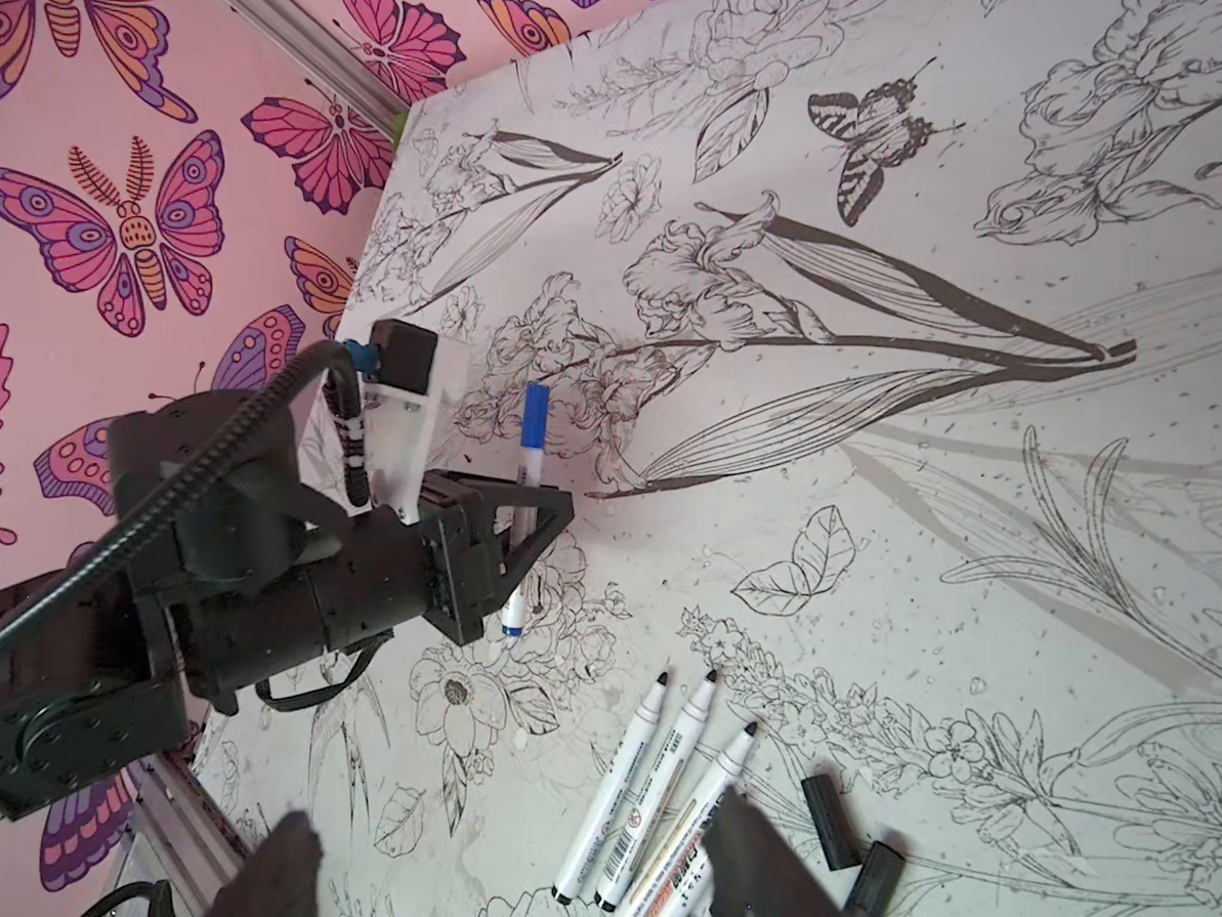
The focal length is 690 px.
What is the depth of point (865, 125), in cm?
39.5
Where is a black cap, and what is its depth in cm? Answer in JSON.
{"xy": [823, 792], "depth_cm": 30.1}
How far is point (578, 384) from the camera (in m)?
0.48
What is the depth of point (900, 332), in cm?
34.7
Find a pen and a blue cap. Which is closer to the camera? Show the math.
Pen: pixel (577, 865), depth ≈ 36.9 cm
Blue cap: pixel (536, 390), depth ≈ 42.1 cm
Depths: 36.9 < 42.1
Closer: pen
